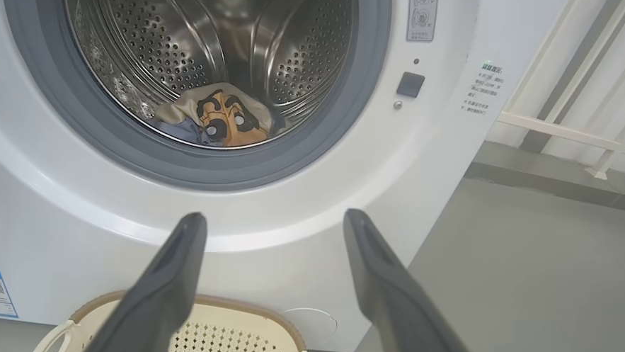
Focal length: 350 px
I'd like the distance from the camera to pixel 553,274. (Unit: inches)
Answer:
approx. 35.2in
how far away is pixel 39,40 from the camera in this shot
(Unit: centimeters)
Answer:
approx. 26.1cm
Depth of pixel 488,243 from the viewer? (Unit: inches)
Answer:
approx. 36.8in
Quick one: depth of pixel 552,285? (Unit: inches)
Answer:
approx. 33.9in
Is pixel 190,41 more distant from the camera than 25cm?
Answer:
yes
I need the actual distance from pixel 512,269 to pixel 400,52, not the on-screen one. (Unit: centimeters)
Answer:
approx. 76.6cm
